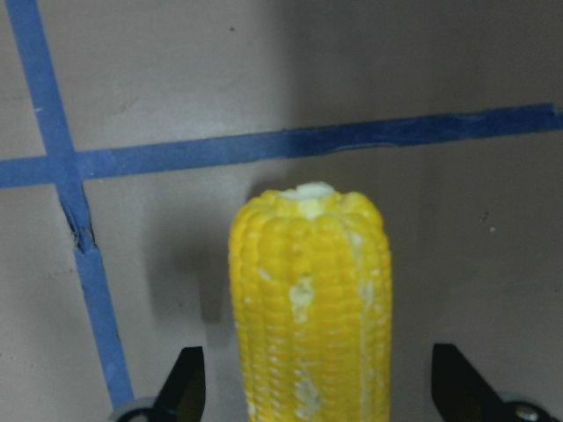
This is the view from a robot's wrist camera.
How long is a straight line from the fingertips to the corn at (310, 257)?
0.068 metres.
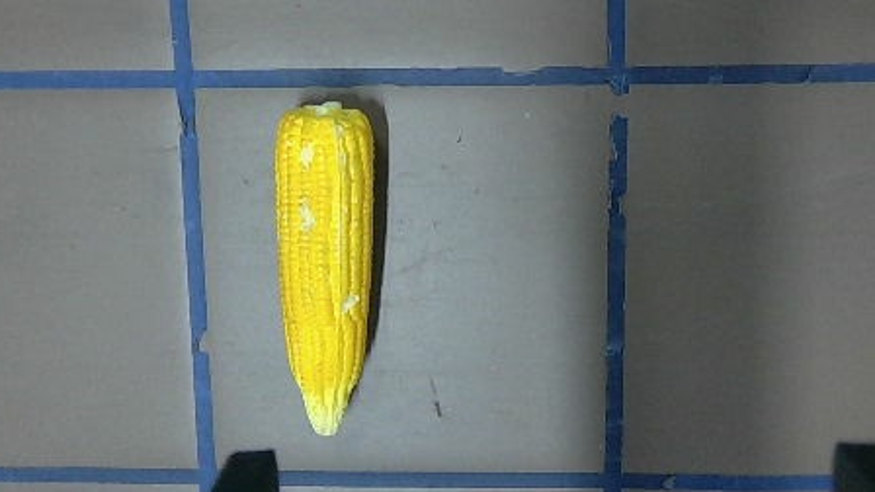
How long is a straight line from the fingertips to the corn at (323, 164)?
0.323 metres.
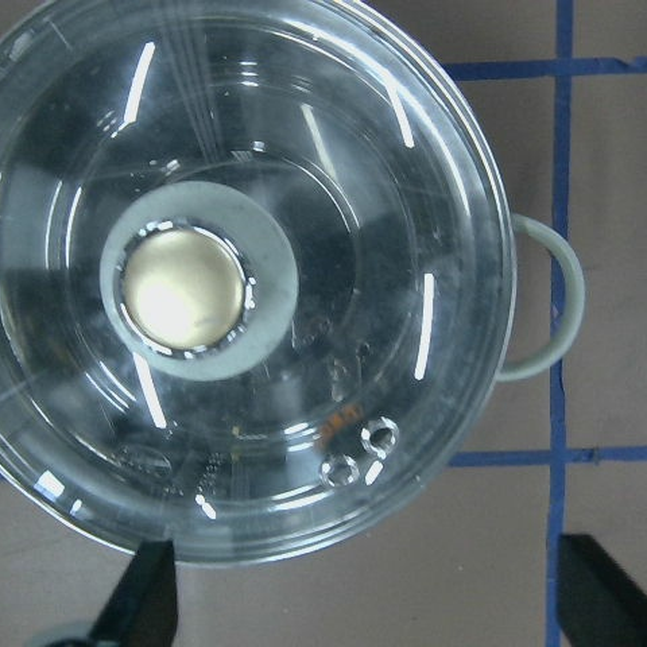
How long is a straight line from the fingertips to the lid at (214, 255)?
0.094 metres.
